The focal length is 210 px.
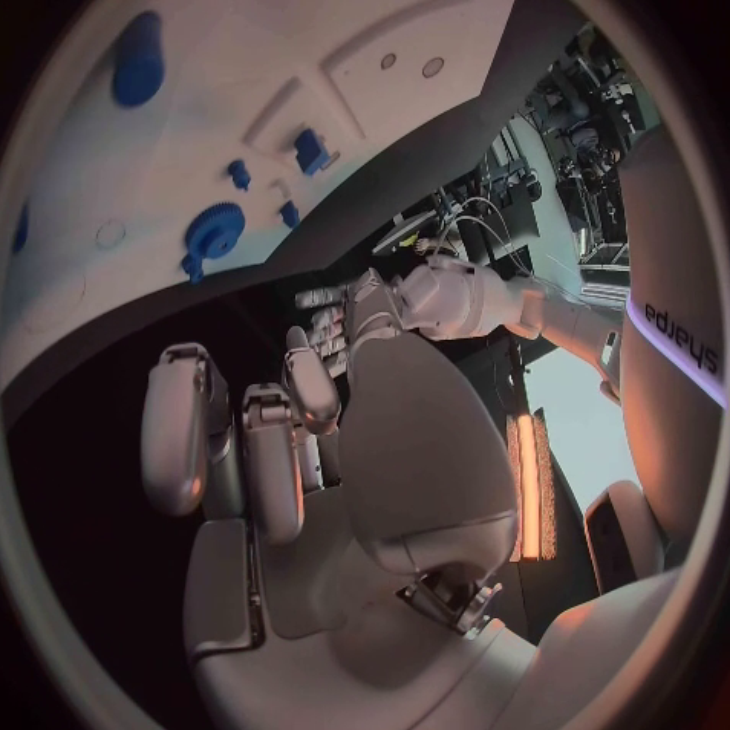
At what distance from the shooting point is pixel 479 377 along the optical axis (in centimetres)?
226.5

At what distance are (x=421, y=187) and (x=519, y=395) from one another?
59.5 centimetres

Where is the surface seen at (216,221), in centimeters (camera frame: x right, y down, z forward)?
(-12.8, -10.0, 13.4)

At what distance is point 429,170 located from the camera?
35.3 centimetres

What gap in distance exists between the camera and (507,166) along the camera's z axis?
0.846 m

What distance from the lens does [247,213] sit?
174 mm

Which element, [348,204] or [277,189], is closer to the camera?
[277,189]

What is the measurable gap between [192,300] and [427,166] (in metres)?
0.467

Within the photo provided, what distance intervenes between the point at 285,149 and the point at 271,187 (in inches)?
2.04

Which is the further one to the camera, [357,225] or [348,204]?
[357,225]

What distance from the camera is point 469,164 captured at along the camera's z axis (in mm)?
419

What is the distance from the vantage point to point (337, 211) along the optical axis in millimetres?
335

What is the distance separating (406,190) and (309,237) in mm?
246

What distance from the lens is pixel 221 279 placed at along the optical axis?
27.2 centimetres

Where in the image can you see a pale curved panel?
[678,328]

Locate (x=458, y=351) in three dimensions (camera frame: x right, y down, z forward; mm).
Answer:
(1331, -156, 2775)

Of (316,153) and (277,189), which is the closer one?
(316,153)

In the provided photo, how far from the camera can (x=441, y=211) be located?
1170 mm
